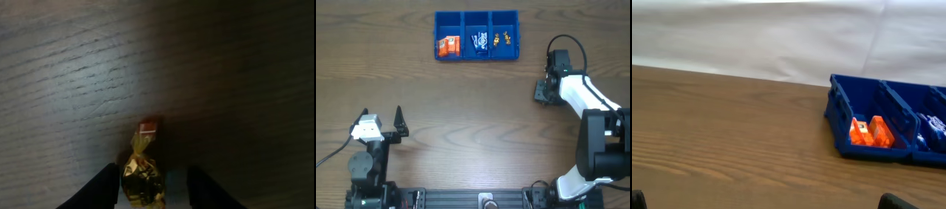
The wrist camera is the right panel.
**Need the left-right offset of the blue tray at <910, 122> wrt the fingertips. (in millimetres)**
Right: 209 millimetres.

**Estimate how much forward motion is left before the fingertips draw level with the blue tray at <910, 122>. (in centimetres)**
25.4 centimetres.

